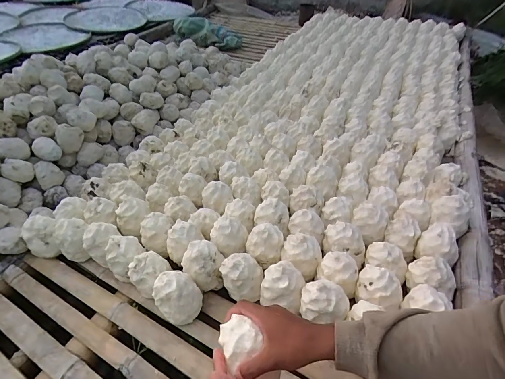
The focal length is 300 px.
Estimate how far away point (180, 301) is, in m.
0.574
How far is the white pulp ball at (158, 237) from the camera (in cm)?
74.0
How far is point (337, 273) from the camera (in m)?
0.592
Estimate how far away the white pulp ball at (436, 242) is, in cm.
65.7
